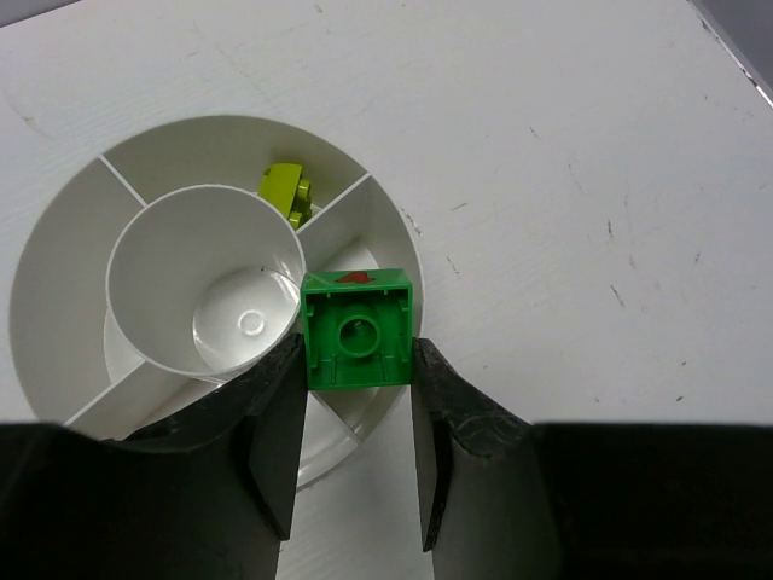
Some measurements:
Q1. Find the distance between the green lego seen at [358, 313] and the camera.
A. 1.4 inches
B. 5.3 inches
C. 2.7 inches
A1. B

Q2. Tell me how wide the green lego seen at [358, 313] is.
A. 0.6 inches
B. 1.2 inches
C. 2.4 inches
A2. B

